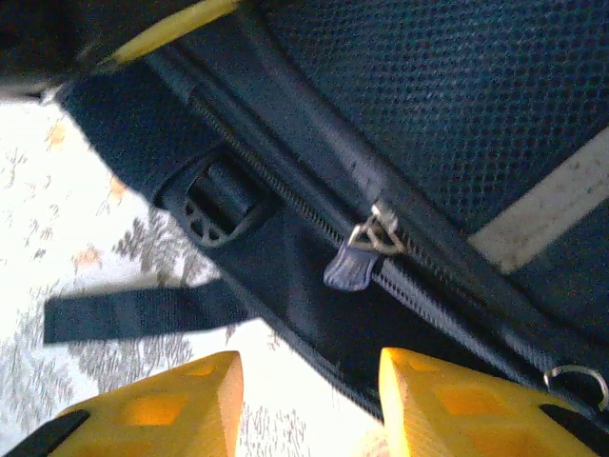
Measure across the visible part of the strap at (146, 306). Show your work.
Actual size ≈ 2.3 cm
Edges: (145, 290), (150, 335)
Size in pixels = √((150 − 145)² + (335 − 290)²) = 45 px
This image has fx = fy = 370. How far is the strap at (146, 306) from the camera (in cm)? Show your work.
Depth = focal length × actual size ÷ size in pixels = 370 × 2.3 ÷ 45 = 18.9 cm
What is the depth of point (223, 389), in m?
0.07
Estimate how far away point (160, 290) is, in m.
0.19
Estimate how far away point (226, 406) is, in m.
0.08
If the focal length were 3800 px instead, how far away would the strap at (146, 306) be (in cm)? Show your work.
Depth = focal length × actual size ÷ size in pixels = 3800 × 2.3 ÷ 45 = 194.2 cm
